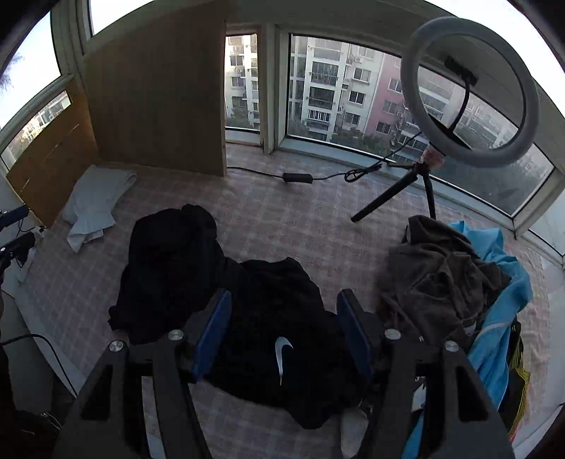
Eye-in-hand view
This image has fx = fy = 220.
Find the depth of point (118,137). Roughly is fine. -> Roughly 46 centimetres.
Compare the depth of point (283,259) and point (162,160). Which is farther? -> Farther: point (162,160)
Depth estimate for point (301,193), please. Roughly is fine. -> 45 centimetres.
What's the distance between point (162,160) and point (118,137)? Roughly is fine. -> ~19 centimetres
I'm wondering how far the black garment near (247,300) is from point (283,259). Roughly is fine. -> Close to 10 centimetres.
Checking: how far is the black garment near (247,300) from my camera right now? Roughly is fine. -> I'd say 30 centimetres.
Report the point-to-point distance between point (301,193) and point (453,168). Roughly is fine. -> They're about 43 centimetres apart.
